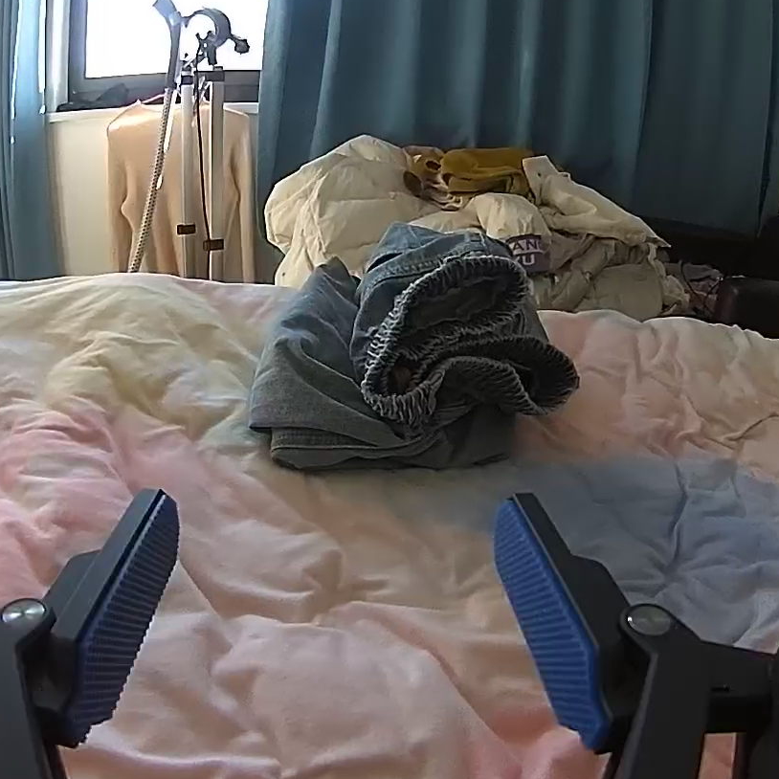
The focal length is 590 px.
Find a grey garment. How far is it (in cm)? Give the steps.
Location: (415, 363)
Opposite edges: (270, 438), (529, 296)
Size in the image = sqrt((529 - 270)^2 + (438 - 296)^2) = 295 px
Actual size ≈ 21.2 cm
Depth = focal length * actual size / size in the image = 590 * 21.2 / 295 = 42.4 cm
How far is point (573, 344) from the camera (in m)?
0.620
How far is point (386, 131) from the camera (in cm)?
150.6
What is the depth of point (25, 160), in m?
1.485
